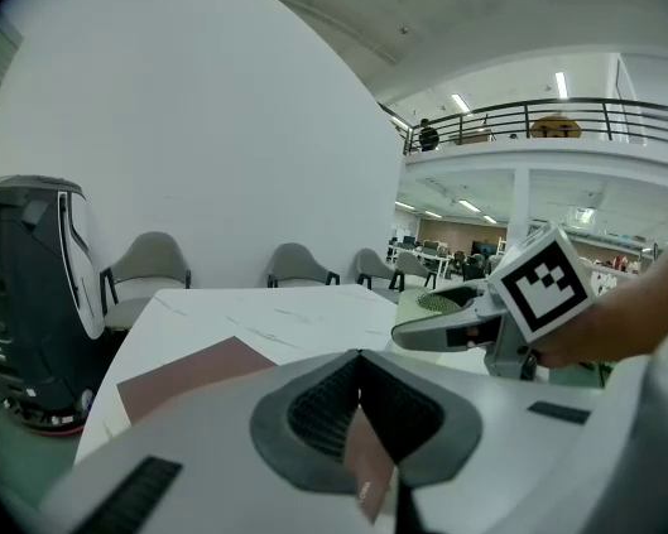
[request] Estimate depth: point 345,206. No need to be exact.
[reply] Estimated at 160 cm.
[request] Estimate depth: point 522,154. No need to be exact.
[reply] Estimated at 175 cm.
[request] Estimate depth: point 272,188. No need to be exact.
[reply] Estimated at 127 cm.
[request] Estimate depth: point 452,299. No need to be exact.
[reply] Estimated at 23 cm.
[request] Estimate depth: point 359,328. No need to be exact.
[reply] Estimated at 44 cm.
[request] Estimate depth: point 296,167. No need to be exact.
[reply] Estimated at 131 cm.
